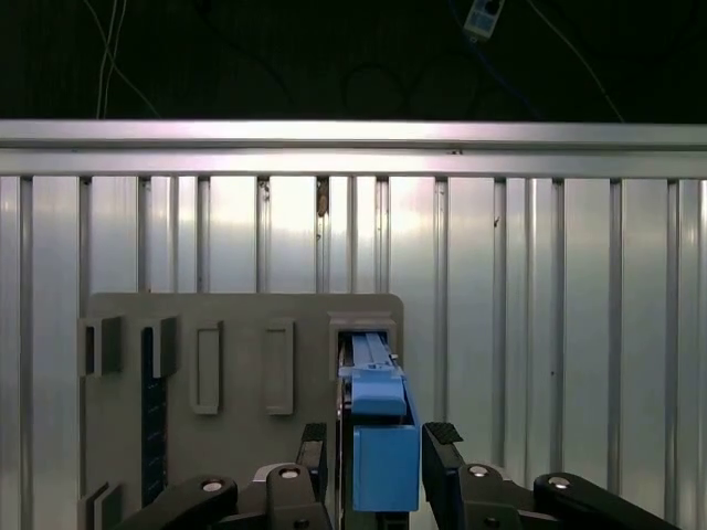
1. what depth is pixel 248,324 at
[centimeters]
about 28.4 cm
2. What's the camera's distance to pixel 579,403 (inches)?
about 11.7 in
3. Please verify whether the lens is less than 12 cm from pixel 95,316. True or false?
false
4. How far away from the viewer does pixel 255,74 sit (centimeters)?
about 112.5 cm
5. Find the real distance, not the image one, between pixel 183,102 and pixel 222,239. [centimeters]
about 99.5 cm
